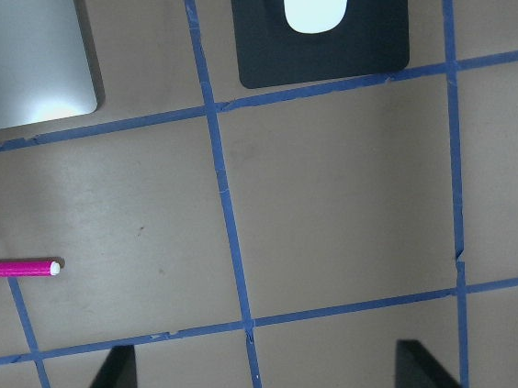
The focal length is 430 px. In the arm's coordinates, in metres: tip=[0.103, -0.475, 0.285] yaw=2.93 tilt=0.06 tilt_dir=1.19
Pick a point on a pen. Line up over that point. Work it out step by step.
Pen: pixel (0, 269)
Spot straight below the gripper: (246, 206)
Gap right in the image ≈ -0.262 m
Gap up in the image ≈ -0.063 m
Image right, in the arm's axes = (cos(yaw), sin(yaw)) = (cos(2.93), sin(2.93)) = (-0.978, 0.210)
Image up, in the arm's axes = (-sin(yaw), cos(yaw)) = (-0.210, -0.978)
Move = gap right × image right + gap up × image up = -0.262 × (-0.978, 0.210) + (-0.063) × (-0.210, -0.978) = (0.269, 0.007) m
Target = tip + move = (0.103, -0.475) + (0.269, 0.007) = (0.372, -0.468) m
Distance to move = √(0.269² + 0.007²) = 0.269 m
Lined up before moving (within 0.02 m)? 0.269 ≥ 0.02, so no
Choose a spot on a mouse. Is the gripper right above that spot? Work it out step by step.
Mouse: pixel (314, 4)
Spot straight below the gripper: (246, 206)
Gap right in the image ≈ 0.064 m
Gap up in the image ≈ 0.190 m
Image right, in the arm's axes = (cos(yaw), sin(yaw)) = (cos(2.93), sin(2.93)) = (-0.978, 0.210)
Image up, in the arm's axes = (-sin(yaw), cos(yaw)) = (-0.210, -0.978)
Move = gap right × image right + gap up × image up = 0.064 × (-0.978, 0.210) + 0.190 × (-0.210, -0.978) = (-0.102, -0.172) m
Target = tip + move = (0.103, -0.475) + (-0.102, -0.172) = (0.001, -0.647) m
Distance to move = √((-0.102)² + (-0.172)²) = 0.200 m
Lined up (within 0.02 m)? 0.200 ≥ 0.02, so no
